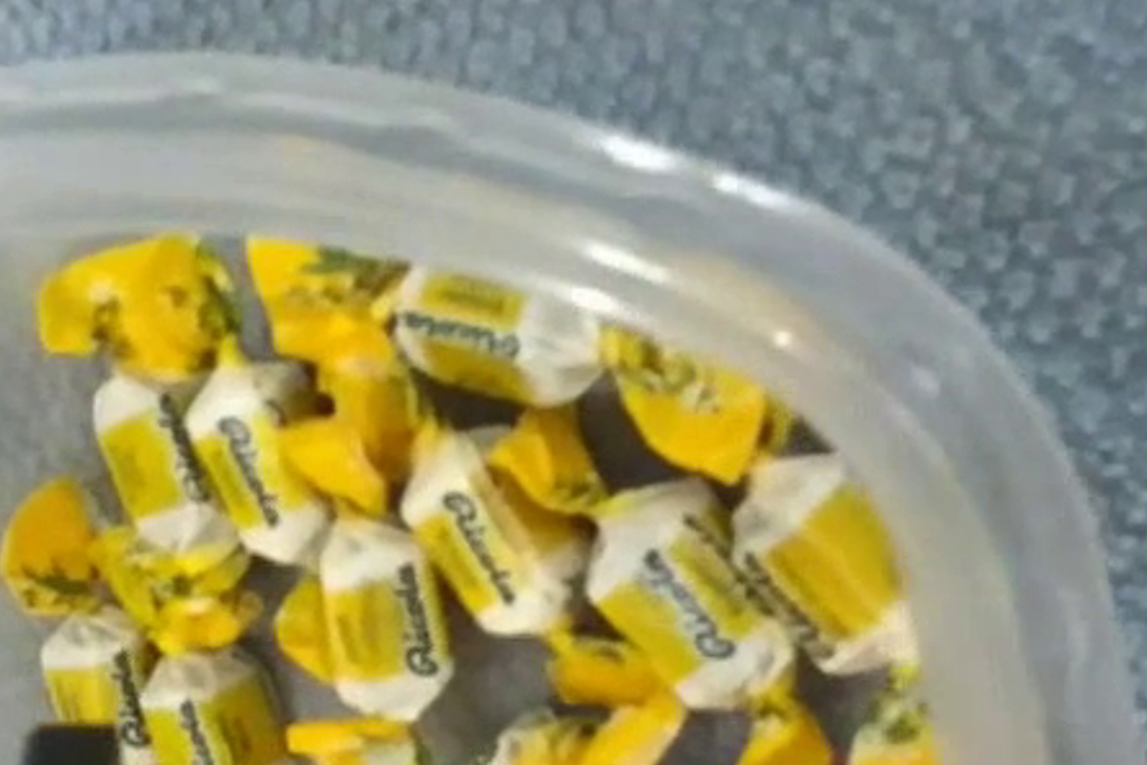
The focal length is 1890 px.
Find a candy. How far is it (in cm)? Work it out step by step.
Location: (666, 591)
Endpoints: (623, 496), (736, 704)
Size in pixels = √((736 − 623)² + (704 − 496)²) = 237 px
Real size ≈ 2.6 cm
Depth = focal length × real size ÷ size in pixels = 1890 × 2.6 ÷ 237 = 20.7 cm
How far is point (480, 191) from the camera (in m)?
0.198
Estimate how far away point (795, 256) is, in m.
0.190
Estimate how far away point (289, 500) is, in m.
0.231
